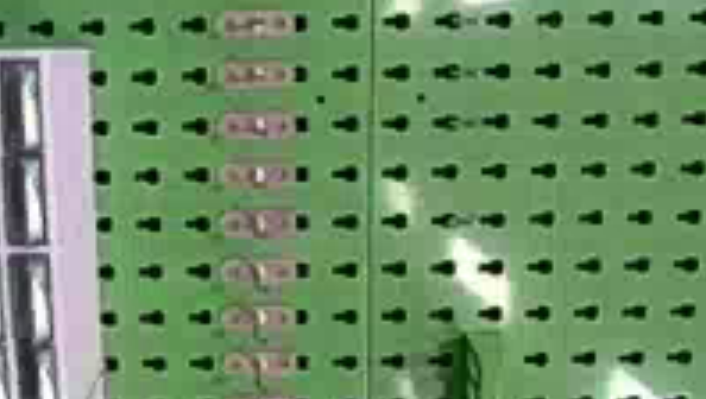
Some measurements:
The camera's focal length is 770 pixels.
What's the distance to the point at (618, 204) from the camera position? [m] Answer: 0.83
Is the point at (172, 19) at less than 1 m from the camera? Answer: Yes
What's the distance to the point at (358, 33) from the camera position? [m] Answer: 0.76
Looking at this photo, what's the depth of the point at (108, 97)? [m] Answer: 0.74
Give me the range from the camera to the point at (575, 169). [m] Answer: 0.81
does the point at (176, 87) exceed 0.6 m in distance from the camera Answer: Yes
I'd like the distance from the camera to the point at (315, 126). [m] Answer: 0.77
